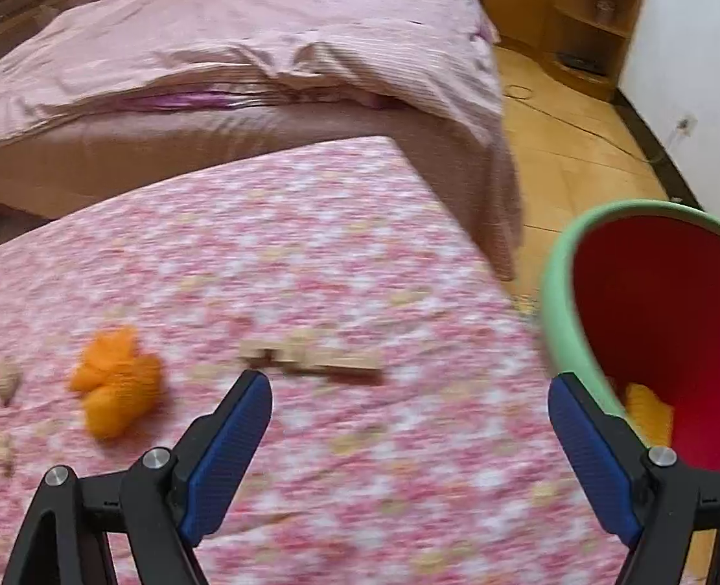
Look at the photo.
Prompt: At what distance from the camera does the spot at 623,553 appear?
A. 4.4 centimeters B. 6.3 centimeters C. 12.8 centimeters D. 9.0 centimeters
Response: C.

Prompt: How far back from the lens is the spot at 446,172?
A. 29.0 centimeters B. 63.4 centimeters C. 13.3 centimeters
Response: B.

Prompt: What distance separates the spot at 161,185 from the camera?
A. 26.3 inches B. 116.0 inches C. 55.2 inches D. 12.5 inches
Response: D.

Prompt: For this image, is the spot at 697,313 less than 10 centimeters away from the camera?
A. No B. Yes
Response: A.

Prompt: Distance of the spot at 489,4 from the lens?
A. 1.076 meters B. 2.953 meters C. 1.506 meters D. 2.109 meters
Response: D.

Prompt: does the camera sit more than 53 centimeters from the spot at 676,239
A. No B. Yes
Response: A.

